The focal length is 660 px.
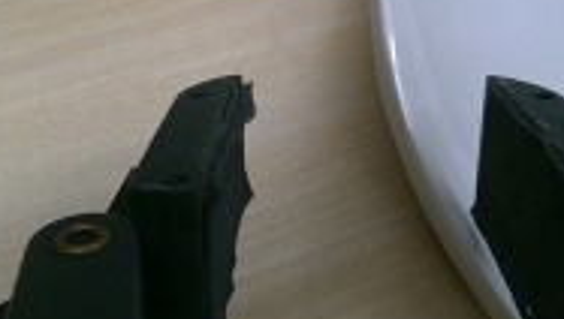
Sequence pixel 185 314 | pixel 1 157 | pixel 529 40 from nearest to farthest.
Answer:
pixel 185 314, pixel 1 157, pixel 529 40

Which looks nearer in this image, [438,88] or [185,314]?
[185,314]

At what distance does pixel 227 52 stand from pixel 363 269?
0.191 ft

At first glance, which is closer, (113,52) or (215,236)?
(215,236)

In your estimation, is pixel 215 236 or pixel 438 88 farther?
pixel 438 88

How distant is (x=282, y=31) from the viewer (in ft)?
0.520

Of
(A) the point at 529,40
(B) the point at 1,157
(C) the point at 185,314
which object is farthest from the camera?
(A) the point at 529,40

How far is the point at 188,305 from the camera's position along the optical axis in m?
0.078

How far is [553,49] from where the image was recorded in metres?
0.169

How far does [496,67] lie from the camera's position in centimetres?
15.8

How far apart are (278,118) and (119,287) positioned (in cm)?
8.8

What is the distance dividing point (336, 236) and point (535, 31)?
0.080 metres

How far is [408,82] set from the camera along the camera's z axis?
0.121 m

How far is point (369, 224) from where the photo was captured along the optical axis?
14.3 cm

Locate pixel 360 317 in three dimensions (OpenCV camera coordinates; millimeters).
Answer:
(16, 31, 134)

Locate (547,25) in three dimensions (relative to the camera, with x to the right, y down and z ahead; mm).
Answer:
(72, -36, 171)

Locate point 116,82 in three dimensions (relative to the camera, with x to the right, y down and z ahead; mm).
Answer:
(-36, -17, 144)

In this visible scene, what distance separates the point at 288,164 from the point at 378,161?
0.021 meters

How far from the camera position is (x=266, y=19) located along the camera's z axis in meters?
0.159

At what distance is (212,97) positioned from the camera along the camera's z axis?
3.72 inches

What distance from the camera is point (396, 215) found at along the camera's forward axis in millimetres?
145

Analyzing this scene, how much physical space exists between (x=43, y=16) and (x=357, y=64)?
7.4 cm
